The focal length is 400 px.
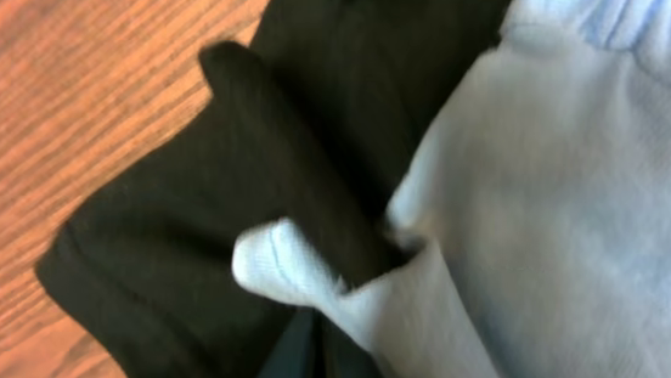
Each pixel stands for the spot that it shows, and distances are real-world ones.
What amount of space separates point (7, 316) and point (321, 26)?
13.3 centimetres

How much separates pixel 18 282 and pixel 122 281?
1.56 inches

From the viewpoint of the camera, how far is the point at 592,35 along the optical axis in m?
0.076

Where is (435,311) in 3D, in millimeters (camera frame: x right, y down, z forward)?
(19, 24, 78)

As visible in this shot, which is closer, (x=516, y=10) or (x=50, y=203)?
(x=516, y=10)

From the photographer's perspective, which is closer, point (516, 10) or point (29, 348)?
point (516, 10)

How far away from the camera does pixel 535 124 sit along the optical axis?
77mm

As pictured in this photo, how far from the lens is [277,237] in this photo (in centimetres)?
9.0

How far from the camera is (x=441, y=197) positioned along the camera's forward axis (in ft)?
0.273

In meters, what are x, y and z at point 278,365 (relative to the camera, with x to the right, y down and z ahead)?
(-0.009, 0.028, 0.064)

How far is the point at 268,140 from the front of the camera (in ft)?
0.289

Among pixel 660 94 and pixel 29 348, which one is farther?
pixel 29 348

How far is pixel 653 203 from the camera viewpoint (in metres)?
0.074

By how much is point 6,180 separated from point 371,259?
0.113 m

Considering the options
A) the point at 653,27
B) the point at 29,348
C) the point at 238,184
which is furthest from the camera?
the point at 29,348

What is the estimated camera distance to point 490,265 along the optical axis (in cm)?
8.0

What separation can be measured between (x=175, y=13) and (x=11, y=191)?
7.6 cm

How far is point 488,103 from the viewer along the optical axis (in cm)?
7.9

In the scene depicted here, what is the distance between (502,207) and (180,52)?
8.4cm

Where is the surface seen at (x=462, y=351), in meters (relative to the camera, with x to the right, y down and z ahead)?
(0.024, 0.031, 0.077)

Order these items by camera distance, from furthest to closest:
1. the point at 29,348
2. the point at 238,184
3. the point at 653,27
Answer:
the point at 29,348, the point at 238,184, the point at 653,27

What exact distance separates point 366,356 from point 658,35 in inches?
3.08

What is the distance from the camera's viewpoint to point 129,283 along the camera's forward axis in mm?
110
